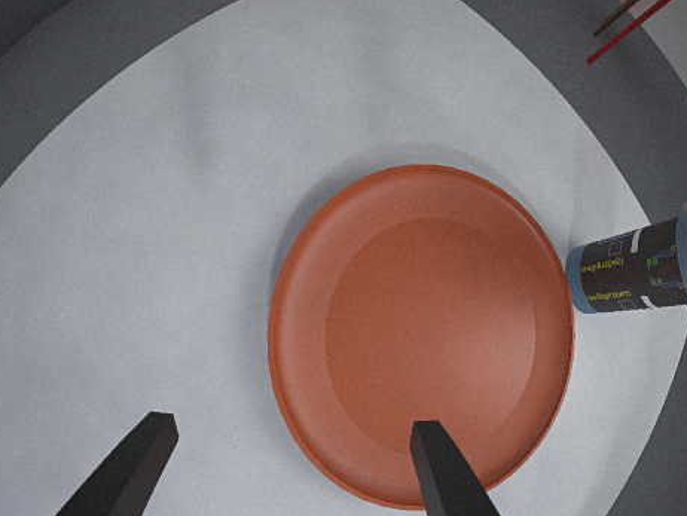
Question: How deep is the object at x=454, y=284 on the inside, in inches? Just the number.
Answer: 0.4

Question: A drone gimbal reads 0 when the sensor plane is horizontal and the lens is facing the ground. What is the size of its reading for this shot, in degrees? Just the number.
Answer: 17

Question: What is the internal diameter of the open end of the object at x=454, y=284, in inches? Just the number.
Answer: 7.4

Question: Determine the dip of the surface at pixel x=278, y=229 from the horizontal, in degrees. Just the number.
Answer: 0

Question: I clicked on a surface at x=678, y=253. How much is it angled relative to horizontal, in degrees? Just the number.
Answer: 90

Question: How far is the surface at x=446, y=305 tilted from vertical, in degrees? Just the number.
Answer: 90

